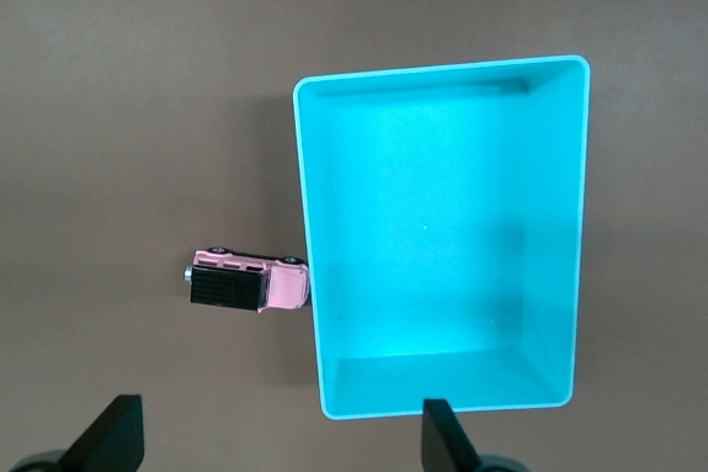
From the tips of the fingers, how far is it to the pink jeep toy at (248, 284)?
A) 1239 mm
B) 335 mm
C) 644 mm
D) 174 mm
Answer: B) 335 mm
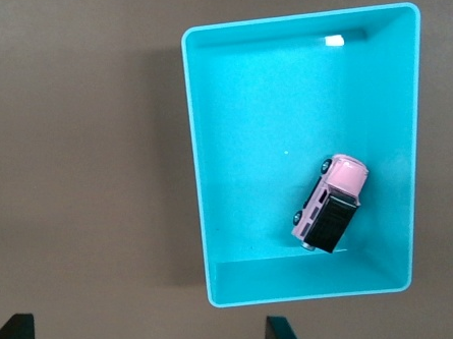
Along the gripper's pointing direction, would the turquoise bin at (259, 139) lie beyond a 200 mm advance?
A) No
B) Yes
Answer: B) Yes
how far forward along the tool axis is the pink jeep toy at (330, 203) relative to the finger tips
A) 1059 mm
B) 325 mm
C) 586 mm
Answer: B) 325 mm
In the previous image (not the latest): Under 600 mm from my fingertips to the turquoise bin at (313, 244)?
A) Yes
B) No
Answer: A) Yes
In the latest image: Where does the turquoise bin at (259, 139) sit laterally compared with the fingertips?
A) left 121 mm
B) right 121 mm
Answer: B) right 121 mm
